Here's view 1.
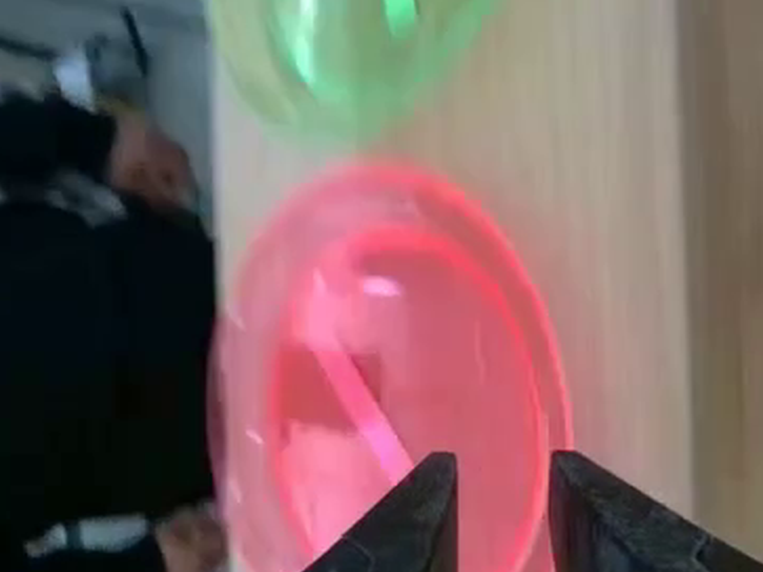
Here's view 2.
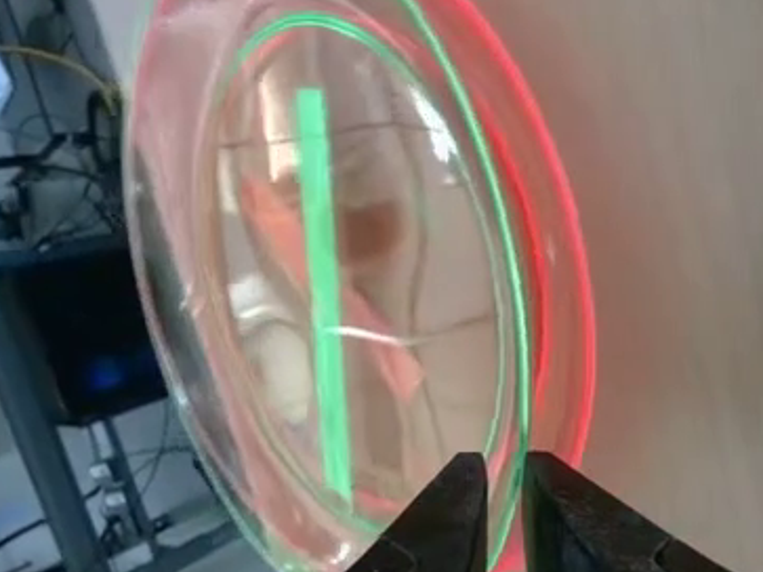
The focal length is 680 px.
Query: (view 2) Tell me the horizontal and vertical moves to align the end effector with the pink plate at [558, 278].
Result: Needs 0.8 cm right and 2.9 cm up to point at the pink plate at [558, 278].
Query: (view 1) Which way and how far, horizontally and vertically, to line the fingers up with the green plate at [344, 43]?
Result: Roughly 4.4 cm left and 7.7 cm up.
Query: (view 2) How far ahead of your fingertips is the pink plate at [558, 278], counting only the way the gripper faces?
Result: 2.0 cm in the pointing direction.
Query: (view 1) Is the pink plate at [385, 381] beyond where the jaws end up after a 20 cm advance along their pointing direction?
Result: no
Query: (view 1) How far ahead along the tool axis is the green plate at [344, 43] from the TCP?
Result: 12.8 cm more.
